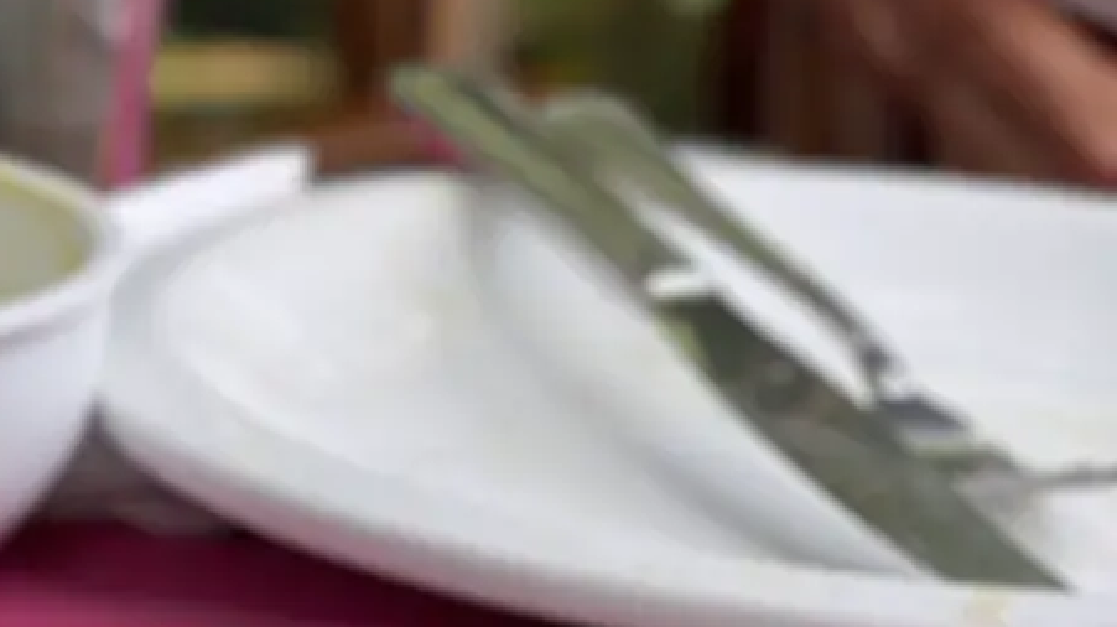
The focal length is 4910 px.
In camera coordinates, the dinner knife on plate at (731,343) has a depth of 0.823 m.
